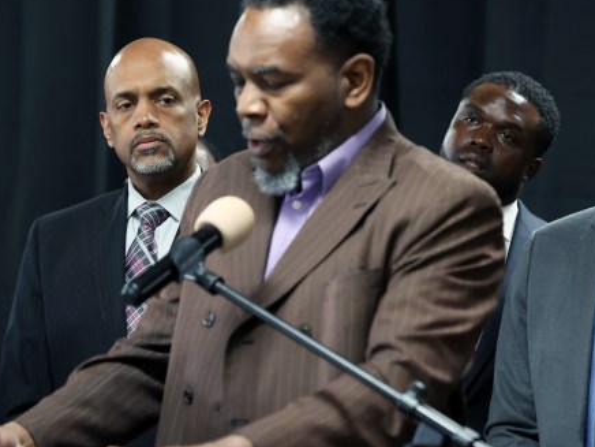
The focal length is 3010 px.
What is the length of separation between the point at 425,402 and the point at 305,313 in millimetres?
382

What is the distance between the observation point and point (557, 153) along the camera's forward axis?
9.07 metres

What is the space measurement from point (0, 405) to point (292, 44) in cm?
309

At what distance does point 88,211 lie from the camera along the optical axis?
306 inches

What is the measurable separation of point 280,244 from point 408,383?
0.59m

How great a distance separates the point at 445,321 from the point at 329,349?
0.40m

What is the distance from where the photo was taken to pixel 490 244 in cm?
485

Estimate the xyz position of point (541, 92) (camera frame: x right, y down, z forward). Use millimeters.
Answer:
(696, -374, 8617)

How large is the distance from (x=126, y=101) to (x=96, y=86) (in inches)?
73.2

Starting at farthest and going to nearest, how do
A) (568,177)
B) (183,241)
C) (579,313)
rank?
(568,177) → (579,313) → (183,241)

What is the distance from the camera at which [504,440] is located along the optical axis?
664cm

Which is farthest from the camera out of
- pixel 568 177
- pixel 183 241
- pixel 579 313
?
pixel 568 177

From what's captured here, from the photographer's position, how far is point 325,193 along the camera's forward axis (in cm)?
503

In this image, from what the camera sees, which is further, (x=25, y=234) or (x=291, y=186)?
(x=25, y=234)

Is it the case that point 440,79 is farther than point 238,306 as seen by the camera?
Yes

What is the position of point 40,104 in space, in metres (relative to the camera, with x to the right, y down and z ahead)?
(-0.83, -0.38, 9.73)

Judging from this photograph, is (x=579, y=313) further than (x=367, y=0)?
Yes

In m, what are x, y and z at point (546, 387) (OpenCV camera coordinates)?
(0.54, 0.36, 6.56)

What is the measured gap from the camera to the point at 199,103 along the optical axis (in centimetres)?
825

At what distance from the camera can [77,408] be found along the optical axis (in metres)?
4.97

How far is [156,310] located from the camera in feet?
17.5

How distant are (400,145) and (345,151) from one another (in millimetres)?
99

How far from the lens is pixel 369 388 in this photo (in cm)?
444
